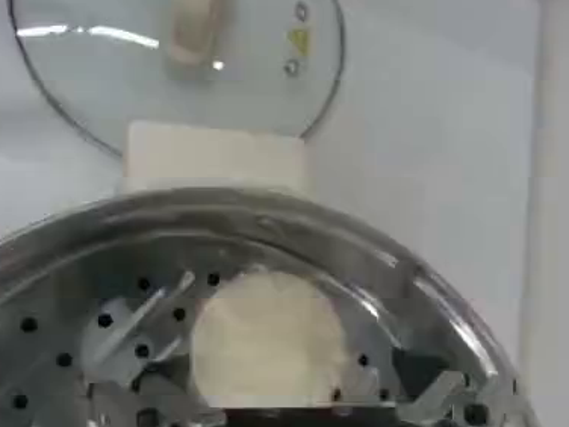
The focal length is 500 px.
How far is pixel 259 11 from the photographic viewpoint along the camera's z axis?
450 mm

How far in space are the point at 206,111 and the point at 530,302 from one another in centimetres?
36.4

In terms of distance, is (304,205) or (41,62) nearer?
(304,205)

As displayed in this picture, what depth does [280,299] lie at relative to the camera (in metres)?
0.223

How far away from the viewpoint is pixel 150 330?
23.5 cm

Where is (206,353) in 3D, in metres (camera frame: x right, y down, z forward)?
(-0.034, 0.062, 0.214)

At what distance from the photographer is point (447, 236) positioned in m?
0.476

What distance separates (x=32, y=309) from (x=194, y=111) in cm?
23.8

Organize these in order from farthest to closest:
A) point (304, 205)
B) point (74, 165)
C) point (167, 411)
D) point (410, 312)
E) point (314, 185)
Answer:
1. point (314, 185)
2. point (74, 165)
3. point (410, 312)
4. point (304, 205)
5. point (167, 411)

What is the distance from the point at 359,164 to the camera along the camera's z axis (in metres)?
0.460

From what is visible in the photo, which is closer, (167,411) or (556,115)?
(167,411)

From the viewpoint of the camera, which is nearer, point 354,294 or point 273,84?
point 354,294

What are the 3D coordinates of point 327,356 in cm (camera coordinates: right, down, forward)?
(1.9, 6.4, 21.7)

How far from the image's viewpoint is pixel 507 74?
54.3 cm

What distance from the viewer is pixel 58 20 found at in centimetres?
39.6

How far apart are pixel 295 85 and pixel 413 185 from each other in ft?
0.476

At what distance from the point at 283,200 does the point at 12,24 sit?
31.6cm

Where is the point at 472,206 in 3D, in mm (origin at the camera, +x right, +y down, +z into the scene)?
(186, -6, 494)

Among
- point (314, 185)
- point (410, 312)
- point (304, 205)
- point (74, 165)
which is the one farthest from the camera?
point (314, 185)

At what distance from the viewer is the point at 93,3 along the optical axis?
408 mm

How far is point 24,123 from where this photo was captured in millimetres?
372

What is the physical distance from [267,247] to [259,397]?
74 millimetres
